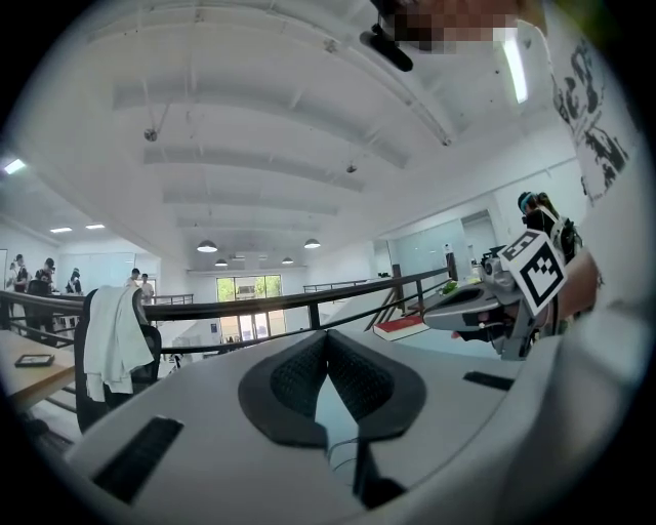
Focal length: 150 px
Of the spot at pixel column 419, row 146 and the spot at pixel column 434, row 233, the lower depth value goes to the spot at pixel column 419, row 146.
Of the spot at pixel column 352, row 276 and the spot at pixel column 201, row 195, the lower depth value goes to the spot at pixel column 201, row 195.
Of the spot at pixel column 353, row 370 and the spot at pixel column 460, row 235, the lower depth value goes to the spot at pixel column 353, row 370.
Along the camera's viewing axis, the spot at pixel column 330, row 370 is 0.10m out.
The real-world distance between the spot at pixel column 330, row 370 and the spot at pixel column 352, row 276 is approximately 5.48m.
